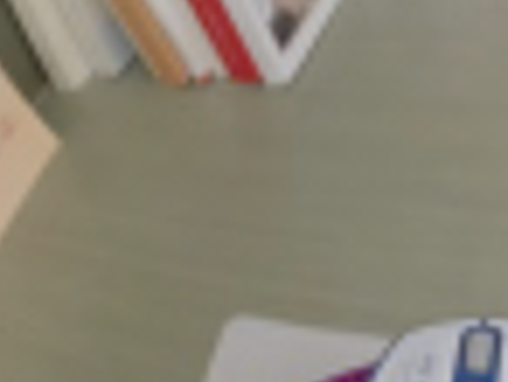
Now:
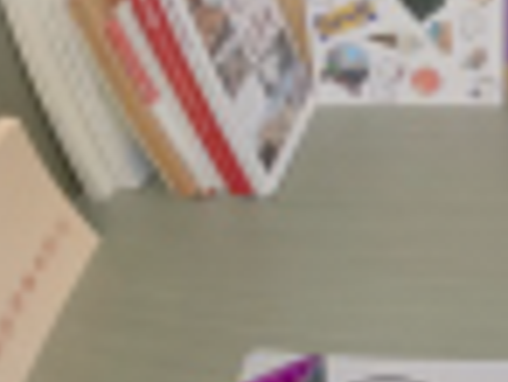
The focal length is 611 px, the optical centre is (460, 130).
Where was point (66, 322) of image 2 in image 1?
[4, 257]
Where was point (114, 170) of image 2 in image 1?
[87, 53]
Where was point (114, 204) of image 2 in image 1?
[82, 98]
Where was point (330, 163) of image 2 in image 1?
[371, 43]
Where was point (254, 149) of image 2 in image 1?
[263, 18]
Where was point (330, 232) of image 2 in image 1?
[364, 139]
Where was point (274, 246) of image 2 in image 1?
[283, 157]
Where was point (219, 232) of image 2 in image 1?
[210, 134]
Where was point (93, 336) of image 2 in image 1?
[33, 279]
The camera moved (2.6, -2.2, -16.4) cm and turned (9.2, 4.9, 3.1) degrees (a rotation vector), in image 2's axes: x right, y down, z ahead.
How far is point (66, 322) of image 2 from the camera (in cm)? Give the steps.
Match in image 1: (4, 257)
Lens distortion: too large to triangulate
Depth by eye ≈ 42.5 cm
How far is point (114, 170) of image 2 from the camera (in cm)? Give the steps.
Match in image 1: (87, 53)
Lens distortion: too large to triangulate
Depth by eye ≈ 55.4 cm
